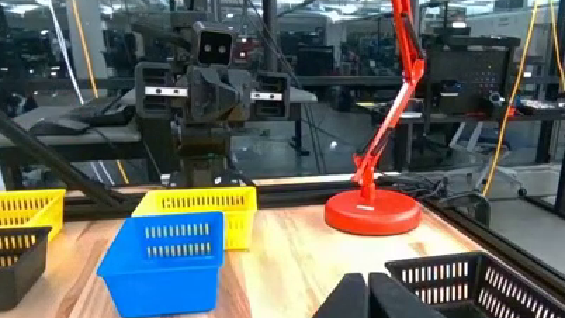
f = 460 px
As seen in the photo, from the black basket at (x=468, y=287) the gripper is off to the left.
For the black basket at (x=468, y=287) to get to the blue basket at (x=169, y=290), it must be dragged across the image to the left.
Gripper direction (vertical, image) to get away from the blue basket at (x=169, y=290): up.
